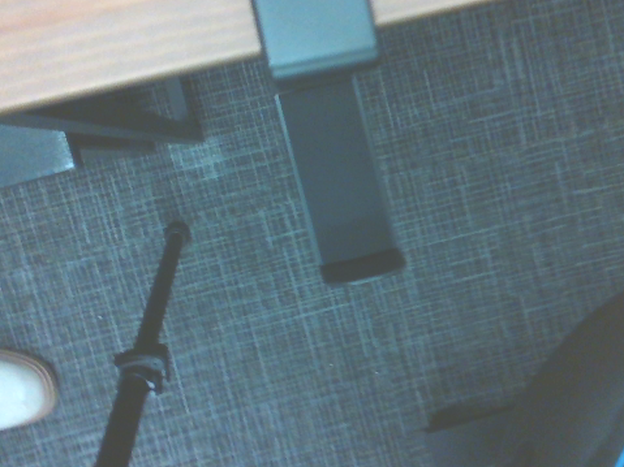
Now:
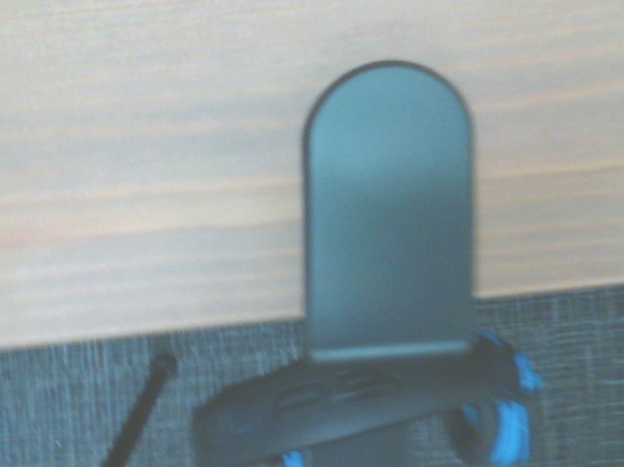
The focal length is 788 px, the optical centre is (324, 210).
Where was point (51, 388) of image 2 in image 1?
[81, 267]
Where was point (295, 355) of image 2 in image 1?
[295, 210]
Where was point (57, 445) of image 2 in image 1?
[98, 317]
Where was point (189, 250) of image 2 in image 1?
[172, 12]
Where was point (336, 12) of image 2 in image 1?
out of view
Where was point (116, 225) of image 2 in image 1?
[118, 0]
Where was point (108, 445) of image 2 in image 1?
[143, 311]
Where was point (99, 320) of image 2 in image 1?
[119, 71]
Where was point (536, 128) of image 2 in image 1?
out of view
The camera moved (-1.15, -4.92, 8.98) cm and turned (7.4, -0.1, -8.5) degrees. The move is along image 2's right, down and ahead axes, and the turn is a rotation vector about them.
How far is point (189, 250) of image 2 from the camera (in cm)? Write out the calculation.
Same point in image 1: (172, 12)
Lens distortion: small
With the camera's turn undone = (172, 12) rotated by (-7.4, 0.1, 8.5) degrees = (200, 98)
Shift in y = 98 - 250 = -152 px
Pixels from centre = 98 - 210 = -112 px
Depth = (focal length · move down - pixels from centre · move ahead) / shift = (788 · (-4.92) - (-112) · 8.98) / (-152) = (-3876.96 - (-1005.76)) / (-152) = -2871.2 / (-152) = 18.9 cm
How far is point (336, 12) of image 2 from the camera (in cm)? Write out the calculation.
Same point in image 1: out of view, so can't triangulate
Depth ≈ 18.6 cm
